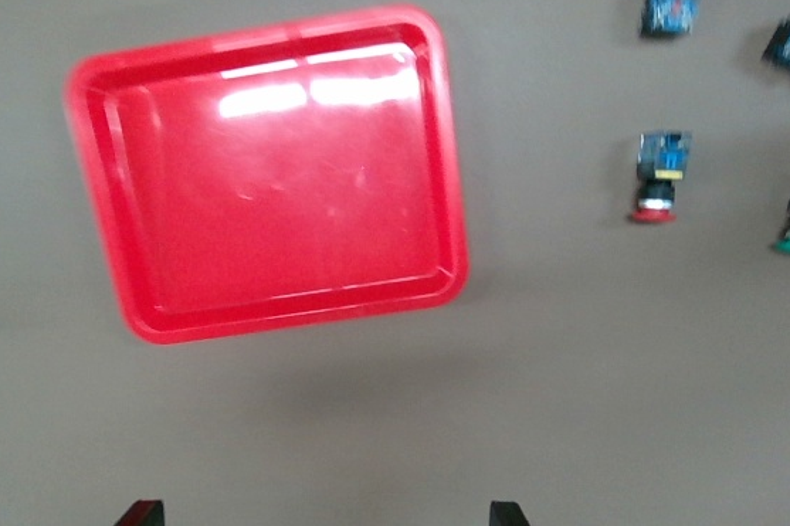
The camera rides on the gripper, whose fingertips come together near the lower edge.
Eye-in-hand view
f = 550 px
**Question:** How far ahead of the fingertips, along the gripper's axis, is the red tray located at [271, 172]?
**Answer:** about 14.3in

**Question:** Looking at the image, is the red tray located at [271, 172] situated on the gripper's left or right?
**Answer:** left

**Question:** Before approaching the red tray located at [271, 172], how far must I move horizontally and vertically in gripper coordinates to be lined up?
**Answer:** left: 3.0in, then up: 6.1in

